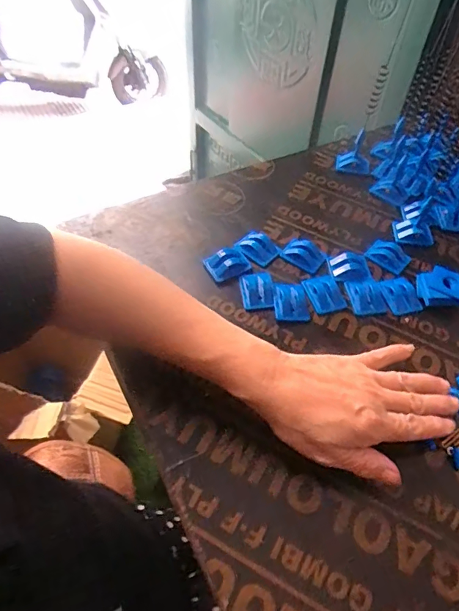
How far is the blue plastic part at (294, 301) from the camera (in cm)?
43.8
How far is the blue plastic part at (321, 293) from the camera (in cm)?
44.9
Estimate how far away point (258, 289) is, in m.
0.44
